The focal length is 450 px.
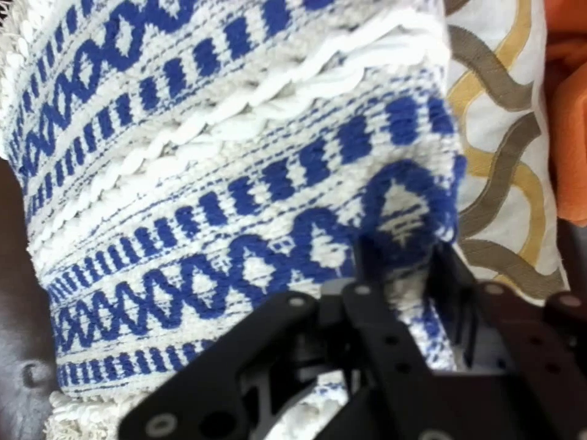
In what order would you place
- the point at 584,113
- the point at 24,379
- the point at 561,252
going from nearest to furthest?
the point at 584,113 → the point at 561,252 → the point at 24,379

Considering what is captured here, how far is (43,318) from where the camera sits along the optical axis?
21.36 inches

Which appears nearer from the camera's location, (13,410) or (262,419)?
(262,419)

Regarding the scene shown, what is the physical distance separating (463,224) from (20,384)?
0.53 meters

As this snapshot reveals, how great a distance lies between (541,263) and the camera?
369 mm

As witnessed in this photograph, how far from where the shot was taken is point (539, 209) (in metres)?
0.36

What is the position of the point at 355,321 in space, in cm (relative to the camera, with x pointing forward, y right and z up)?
(10.6, 1.5, -2.4)

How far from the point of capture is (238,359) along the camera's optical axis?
0.10m

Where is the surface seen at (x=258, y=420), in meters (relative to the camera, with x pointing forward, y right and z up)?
(0.103, -0.008, -0.046)

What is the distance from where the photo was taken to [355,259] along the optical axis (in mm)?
150

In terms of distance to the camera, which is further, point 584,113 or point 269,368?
point 584,113

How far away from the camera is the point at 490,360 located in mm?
109

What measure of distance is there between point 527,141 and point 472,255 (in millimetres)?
103

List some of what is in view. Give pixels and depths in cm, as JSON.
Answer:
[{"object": "scroll-patterned pillow", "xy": [504, 140], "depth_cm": 34.5}]

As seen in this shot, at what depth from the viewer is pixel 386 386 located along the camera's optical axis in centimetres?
8.1

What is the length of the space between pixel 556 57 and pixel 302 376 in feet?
1.29

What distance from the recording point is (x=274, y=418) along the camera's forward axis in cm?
11.2

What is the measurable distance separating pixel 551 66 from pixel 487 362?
14.41 inches
